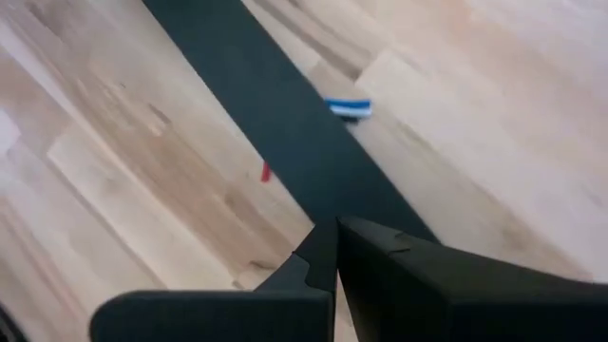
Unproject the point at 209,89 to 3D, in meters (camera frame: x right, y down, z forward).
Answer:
(-0.078, -0.067, 0.248)

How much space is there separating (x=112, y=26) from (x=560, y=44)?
345 millimetres

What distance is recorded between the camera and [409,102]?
0.215 meters

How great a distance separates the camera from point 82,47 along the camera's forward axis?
0.275 metres

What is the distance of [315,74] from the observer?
22.9 centimetres

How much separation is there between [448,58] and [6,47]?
0.396 m

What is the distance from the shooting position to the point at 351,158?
0.728 feet

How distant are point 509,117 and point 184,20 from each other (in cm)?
25.7

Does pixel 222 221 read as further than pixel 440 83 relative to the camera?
Yes

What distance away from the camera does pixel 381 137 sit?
21.9 centimetres

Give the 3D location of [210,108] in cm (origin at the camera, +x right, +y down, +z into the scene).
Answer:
(-7.7, -5.1, 24.8)

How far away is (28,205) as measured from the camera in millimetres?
286

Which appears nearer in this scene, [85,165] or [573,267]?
[573,267]

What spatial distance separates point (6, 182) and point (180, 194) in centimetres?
18.8

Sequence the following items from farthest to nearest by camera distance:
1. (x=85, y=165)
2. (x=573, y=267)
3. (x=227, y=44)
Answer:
(x=85, y=165) → (x=227, y=44) → (x=573, y=267)

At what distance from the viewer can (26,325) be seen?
284 millimetres

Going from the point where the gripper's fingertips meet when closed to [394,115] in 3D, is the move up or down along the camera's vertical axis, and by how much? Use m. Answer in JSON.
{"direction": "up", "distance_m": 0.059}

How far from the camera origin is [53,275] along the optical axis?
27.9 centimetres

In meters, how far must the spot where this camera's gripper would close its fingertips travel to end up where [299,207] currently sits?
0.123

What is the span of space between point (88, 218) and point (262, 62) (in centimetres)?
20.7

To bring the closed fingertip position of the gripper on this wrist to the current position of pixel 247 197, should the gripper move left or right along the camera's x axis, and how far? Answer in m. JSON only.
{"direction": "left", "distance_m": 0.056}

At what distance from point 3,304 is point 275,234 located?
0.281 meters

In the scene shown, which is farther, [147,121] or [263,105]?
[147,121]

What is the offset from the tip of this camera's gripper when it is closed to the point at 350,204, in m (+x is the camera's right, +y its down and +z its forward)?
(0.021, 0.005, 0.112)

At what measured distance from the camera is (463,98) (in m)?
0.208

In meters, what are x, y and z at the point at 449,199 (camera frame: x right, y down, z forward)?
(0.099, 0.018, 0.210)

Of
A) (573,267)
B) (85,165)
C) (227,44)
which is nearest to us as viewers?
(573,267)
